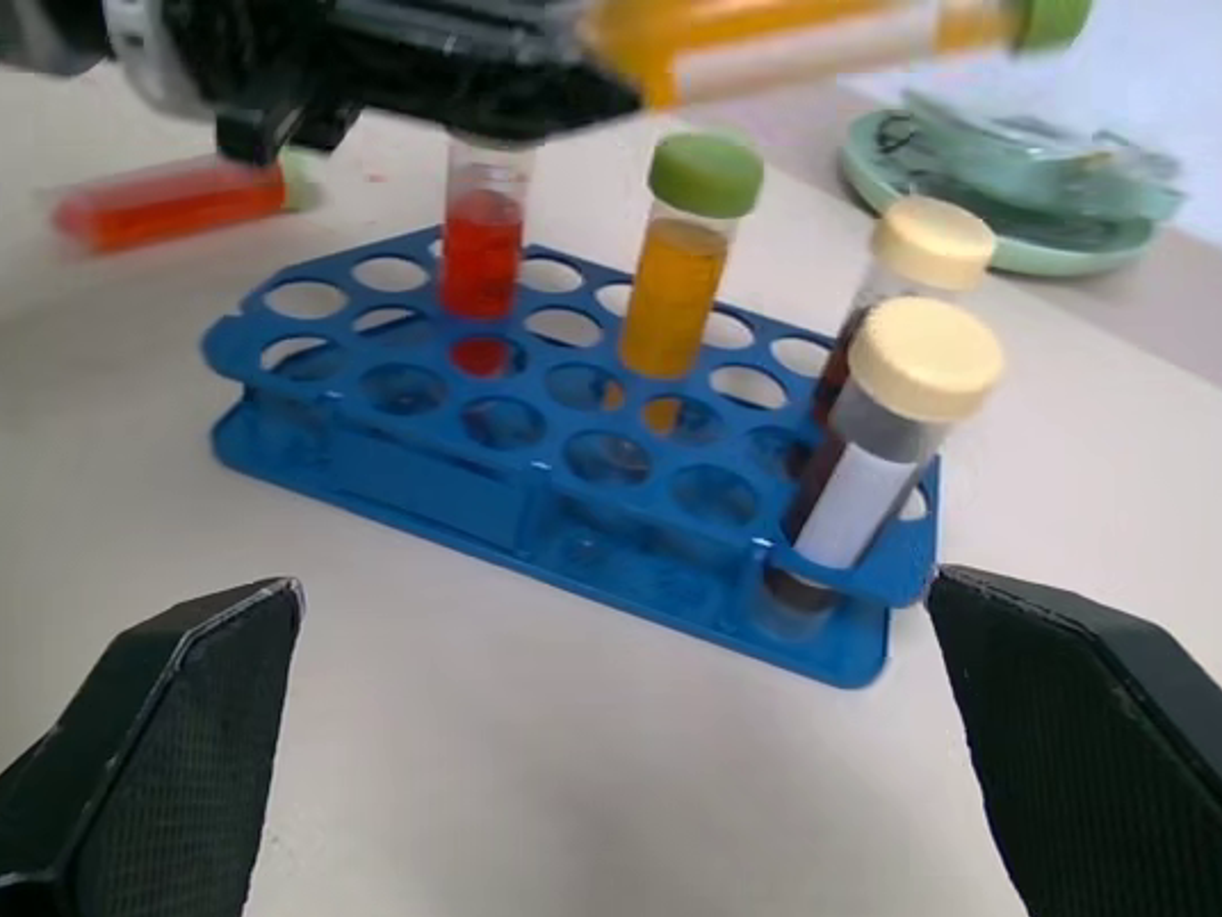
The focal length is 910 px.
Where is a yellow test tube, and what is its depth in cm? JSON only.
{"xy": [705, 181], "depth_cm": 26.6}
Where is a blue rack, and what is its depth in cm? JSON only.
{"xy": [502, 443], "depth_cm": 28.8}
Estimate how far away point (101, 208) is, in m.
0.38
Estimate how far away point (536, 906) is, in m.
0.22
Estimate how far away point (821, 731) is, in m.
0.28
